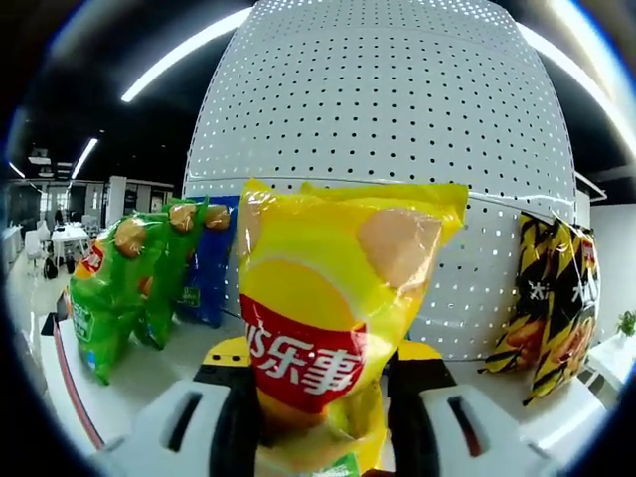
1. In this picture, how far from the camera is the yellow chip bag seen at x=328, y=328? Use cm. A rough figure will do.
about 6 centimeters
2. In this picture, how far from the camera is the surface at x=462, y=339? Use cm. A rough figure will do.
about 22 centimeters
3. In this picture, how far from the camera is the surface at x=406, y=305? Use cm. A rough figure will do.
about 7 centimeters
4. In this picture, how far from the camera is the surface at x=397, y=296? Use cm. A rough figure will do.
about 6 centimeters
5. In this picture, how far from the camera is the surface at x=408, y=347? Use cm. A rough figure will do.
about 9 centimeters
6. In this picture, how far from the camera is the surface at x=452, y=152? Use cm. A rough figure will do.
about 21 centimeters
